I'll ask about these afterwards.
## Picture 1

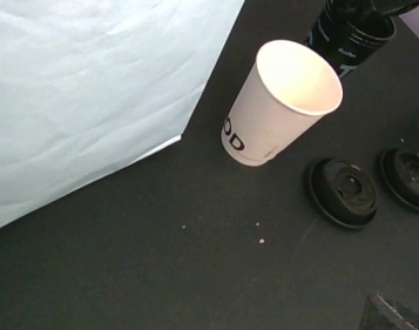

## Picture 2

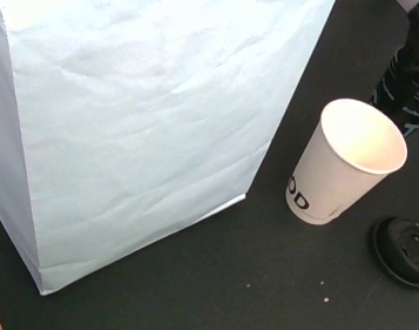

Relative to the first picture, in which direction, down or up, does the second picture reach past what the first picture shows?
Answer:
up
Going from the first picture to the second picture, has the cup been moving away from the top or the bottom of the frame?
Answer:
the top
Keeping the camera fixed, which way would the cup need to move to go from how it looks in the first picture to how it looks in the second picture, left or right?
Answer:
right
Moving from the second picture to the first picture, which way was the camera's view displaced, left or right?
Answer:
right
